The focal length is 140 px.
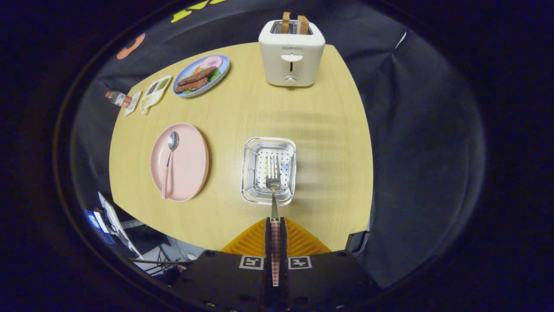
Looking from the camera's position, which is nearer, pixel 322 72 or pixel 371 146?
pixel 371 146

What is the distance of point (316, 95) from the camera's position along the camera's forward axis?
0.31 metres

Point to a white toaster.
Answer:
(291, 52)

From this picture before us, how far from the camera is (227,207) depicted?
287 millimetres

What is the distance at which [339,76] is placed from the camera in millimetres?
320

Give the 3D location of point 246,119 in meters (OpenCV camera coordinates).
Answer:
(-0.082, -0.106, 0.309)

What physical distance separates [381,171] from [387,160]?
7.6 centimetres

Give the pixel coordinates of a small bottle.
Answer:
[117,99]

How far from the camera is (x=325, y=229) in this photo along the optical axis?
0.28 metres

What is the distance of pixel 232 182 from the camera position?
11.55 inches

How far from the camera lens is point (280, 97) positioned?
1.029 feet

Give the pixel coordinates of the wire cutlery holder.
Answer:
[249,149]

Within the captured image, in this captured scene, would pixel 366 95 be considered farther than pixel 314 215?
Yes

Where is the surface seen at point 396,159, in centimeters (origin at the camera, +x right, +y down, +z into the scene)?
(58.3, 0.3, 52.3)

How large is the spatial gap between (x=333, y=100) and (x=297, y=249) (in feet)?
1.18

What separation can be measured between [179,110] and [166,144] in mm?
122

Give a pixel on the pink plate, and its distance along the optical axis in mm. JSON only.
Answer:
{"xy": [191, 162], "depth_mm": 291}

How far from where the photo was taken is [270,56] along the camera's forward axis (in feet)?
0.64

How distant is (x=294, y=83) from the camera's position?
280 mm

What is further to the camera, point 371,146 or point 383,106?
point 383,106

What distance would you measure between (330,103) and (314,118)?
0.241ft

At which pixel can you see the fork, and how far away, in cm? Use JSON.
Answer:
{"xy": [273, 186], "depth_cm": 26.7}

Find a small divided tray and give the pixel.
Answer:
[155, 92]
